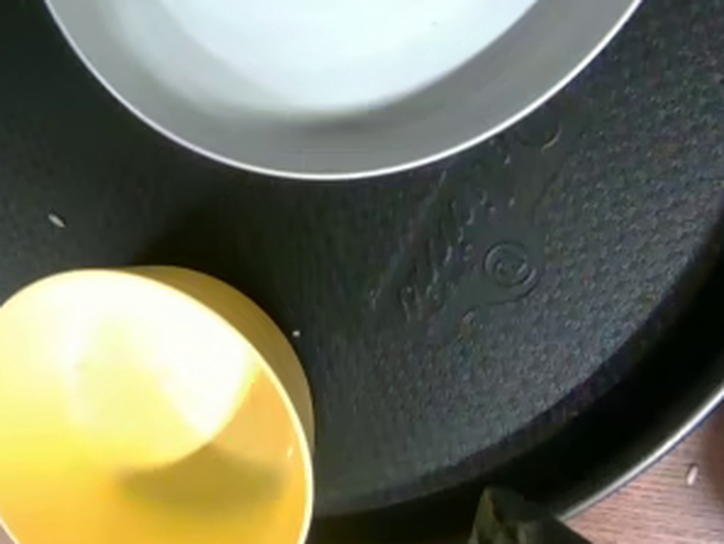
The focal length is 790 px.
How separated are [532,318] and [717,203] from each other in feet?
0.188

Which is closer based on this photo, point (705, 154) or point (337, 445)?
point (705, 154)

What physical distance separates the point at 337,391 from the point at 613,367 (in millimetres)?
84

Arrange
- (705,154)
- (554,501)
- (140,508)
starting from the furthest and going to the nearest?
(140,508), (554,501), (705,154)

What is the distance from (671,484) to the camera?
0.262 m

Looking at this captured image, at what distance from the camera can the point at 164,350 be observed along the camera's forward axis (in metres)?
0.272

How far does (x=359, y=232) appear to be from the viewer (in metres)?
0.252

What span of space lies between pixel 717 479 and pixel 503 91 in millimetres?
132

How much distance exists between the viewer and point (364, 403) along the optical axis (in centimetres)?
26.9

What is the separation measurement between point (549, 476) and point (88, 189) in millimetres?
176

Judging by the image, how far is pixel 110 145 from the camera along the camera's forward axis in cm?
25.9

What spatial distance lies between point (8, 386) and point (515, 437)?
0.545ft

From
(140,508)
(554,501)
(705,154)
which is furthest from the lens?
(140,508)

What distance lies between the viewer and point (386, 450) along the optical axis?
0.896ft

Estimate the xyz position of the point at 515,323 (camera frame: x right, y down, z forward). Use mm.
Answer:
(44, 15, 252)

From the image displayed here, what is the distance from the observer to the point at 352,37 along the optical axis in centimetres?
23.2

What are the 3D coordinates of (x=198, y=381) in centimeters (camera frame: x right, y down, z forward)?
(-5.7, 3.9, 27.5)

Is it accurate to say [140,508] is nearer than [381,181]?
No

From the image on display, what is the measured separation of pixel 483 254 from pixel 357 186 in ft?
0.140

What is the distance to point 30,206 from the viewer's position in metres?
0.272

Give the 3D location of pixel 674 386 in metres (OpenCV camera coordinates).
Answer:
(0.084, 0.031, 0.239)

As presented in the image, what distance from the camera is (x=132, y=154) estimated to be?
259mm

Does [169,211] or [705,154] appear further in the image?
[169,211]
